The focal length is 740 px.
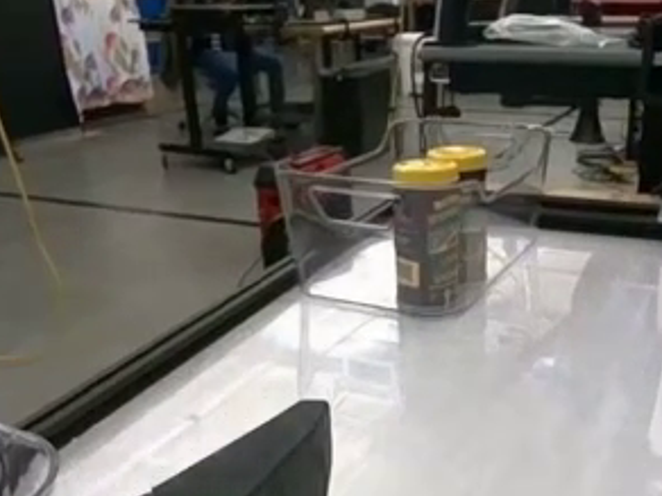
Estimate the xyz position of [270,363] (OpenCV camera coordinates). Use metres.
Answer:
(-0.039, 0.078, 0.500)

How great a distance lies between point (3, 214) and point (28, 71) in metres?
1.905

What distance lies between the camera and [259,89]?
5.497m

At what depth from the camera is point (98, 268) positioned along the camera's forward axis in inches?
130.01

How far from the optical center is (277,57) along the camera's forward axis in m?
5.378

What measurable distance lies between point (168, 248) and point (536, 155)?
293.3 cm

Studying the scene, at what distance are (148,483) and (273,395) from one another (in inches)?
3.87

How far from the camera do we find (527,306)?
21.71 inches

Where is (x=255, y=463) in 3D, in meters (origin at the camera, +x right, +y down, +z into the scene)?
(-0.008, 0.024, 0.083)

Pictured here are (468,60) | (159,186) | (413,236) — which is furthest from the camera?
(159,186)

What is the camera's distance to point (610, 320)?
1.701 feet

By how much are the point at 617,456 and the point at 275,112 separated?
5.120 meters

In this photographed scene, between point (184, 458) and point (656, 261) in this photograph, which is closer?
point (184, 458)

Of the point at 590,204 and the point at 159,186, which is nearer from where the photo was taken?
the point at 590,204

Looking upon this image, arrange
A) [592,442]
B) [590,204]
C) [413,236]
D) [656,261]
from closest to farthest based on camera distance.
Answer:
1. [592,442]
2. [413,236]
3. [656,261]
4. [590,204]

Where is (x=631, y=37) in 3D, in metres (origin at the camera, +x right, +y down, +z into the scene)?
(0.468, -0.330, 1.110)

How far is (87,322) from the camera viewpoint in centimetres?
279.5

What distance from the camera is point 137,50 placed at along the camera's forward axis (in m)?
6.439

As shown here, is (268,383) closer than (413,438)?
No

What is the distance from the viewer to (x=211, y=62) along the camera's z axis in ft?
17.317

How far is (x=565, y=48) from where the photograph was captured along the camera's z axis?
1.071m

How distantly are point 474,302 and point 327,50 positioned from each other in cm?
524.5

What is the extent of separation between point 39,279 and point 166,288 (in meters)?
0.574
